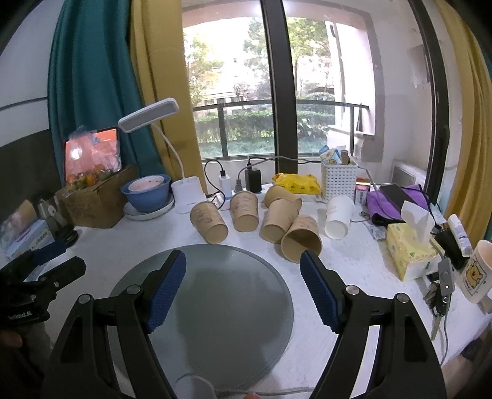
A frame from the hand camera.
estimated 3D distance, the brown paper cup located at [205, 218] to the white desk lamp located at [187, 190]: 19.8cm
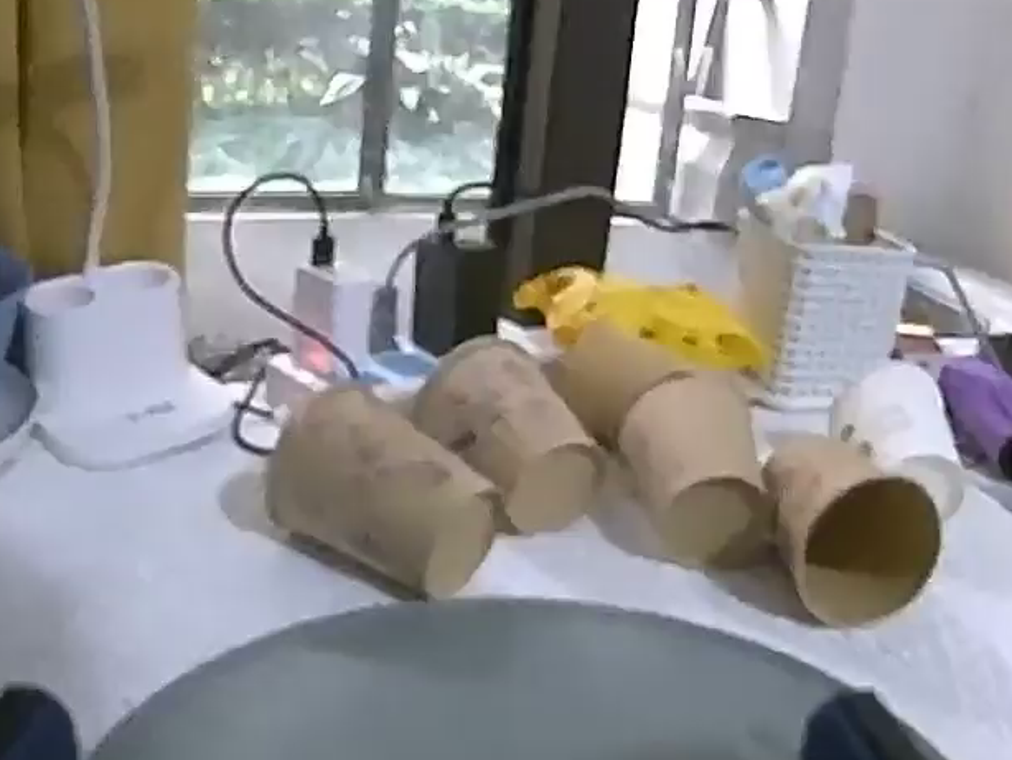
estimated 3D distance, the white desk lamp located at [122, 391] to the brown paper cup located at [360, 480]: 18.3cm
